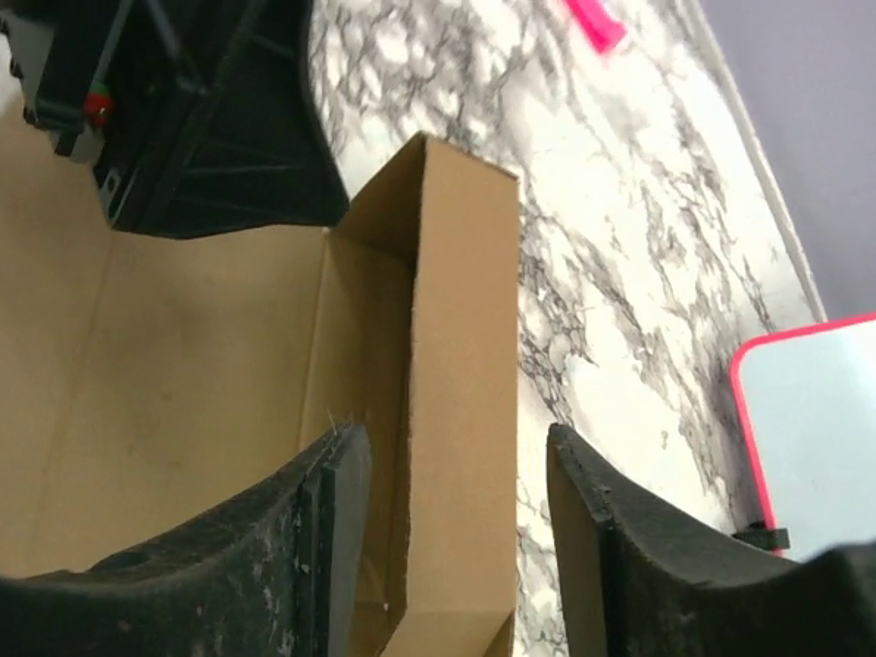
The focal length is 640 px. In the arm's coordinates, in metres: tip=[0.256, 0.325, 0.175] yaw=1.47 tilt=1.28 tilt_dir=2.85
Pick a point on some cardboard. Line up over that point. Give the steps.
Cardboard: pixel (134, 366)
Going straight down, the gripper lands at: (271, 507)
Gap right in the picture: about -0.062 m
Gap up in the picture: about 0.052 m
Picture right, in the arm's axes = (cos(yaw), sin(yaw)) = (cos(1.47), sin(1.47)) = (0.101, 0.995)
Picture up, in the arm's axes = (-sin(yaw), cos(yaw)) = (-0.995, 0.101)
Move = gap right * picture right + gap up * picture up = -0.062 * (0.101, 0.995) + 0.052 * (-0.995, 0.101) = (-0.058, -0.056) m
Goal = tip + move = (0.256, 0.325) + (-0.058, -0.056) = (0.198, 0.269) m
Distance to move = sqrt((-0.058)^2 + (-0.056)^2) = 0.081 m
Lined up already (within 0.02 m)? 0.081 >= 0.02, so no
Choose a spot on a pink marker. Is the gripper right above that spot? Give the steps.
Pink marker: pixel (601, 37)
Going straight down, the gripper lands at: (271, 507)
Gap right in the picture: about 0.206 m
Gap up in the picture: about 0.364 m
Picture right, in the arm's axes = (cos(yaw), sin(yaw)) = (cos(1.47), sin(1.47)) = (0.101, 0.995)
Picture up, in the arm's axes = (-sin(yaw), cos(yaw)) = (-0.995, 0.101)
Move = gap right * picture right + gap up * picture up = 0.206 * (0.101, 0.995) + 0.364 * (-0.995, 0.101) = (-0.341, 0.242) m
Goal = tip + move = (0.256, 0.325) + (-0.341, 0.242) = (-0.085, 0.567) m
Distance to move = sqrt((-0.341)^2 + 0.242^2) = 0.418 m
Lined up (within 0.02 m)? 0.418 >= 0.02, so no
